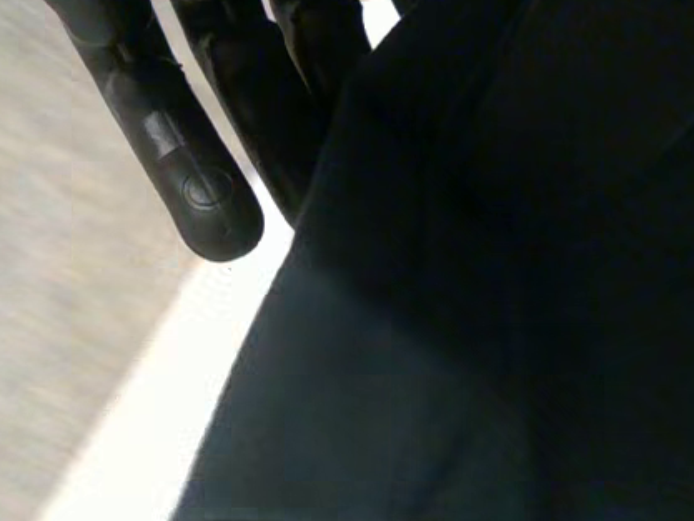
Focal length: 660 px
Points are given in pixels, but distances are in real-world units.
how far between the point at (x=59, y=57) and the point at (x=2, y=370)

Roughly 30.1 cm

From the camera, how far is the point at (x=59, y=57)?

Roughly 62.8 cm

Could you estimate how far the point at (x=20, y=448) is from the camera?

Roughly 65.7 cm

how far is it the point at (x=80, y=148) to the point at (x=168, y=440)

Roughly 30.1 cm

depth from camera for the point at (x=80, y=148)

Roughly 64.6 cm

